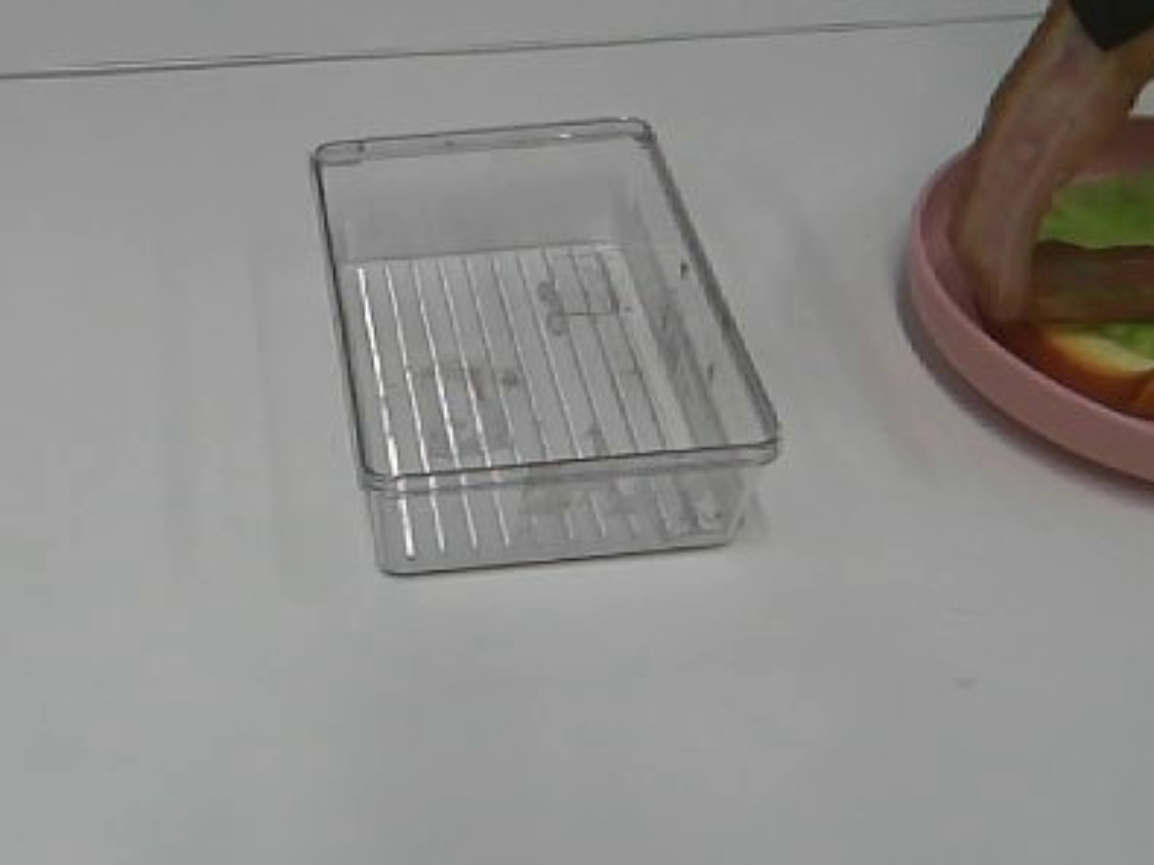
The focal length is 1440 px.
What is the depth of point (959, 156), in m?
0.585
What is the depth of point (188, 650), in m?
0.460
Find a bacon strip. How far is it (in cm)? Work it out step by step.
Position in the image: (1064, 94)
Endpoints: (995, 98), (1090, 155)
Size in pixels = √((1090 - 995)² + (155 - 98)²) = 111 px
Physical size ≈ 3.8 cm
Depth = focal length · physical size / size in pixels = 1440 · 3.8 / 111 = 49.3 cm
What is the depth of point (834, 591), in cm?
47.3
